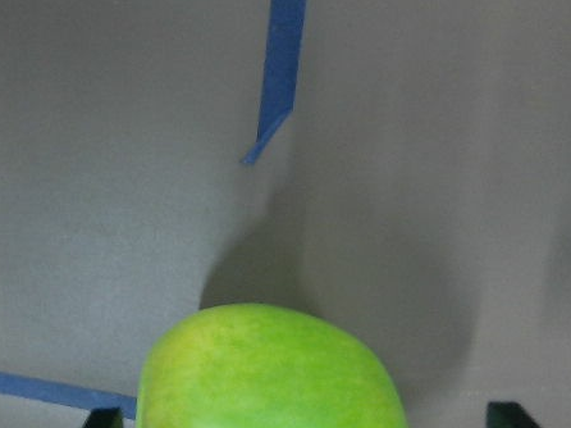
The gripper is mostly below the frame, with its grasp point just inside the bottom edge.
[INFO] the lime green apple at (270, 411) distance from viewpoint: 16 centimeters.
